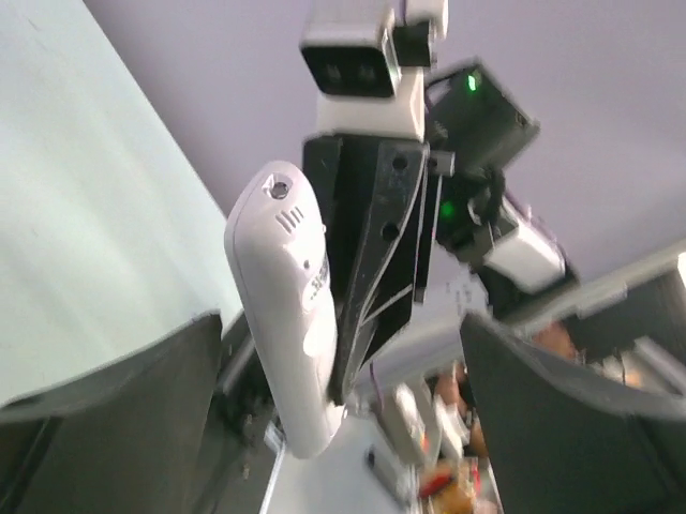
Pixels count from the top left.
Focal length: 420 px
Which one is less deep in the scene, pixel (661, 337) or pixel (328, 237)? Pixel (328, 237).
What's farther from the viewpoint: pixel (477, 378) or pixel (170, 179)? Pixel (170, 179) is more distant.
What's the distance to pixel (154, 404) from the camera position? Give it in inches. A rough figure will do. Roughly 4 inches from the viewpoint.
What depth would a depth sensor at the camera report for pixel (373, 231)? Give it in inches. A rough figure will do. About 8 inches.
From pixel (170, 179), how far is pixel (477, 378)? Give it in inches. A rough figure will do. My estimate is 25 inches.
